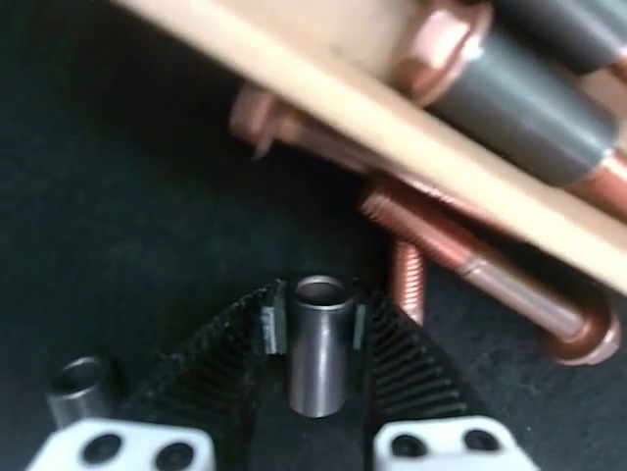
Between the point at column 453, row 444 and the grey sleeve seen at column 320, row 343, which is at greater depth?
grey sleeve seen at column 320, row 343
I need to know which of the point at column 189, row 390 and the point at column 46, row 346 is farther from the camera.
point at column 46, row 346
Estimate depth: the point at column 71, row 261. [cm] Leave out the unit.
12.7
What depth would a depth sensor at the camera report for the point at column 472, row 311, in cm? Leave out the unit.
12.6
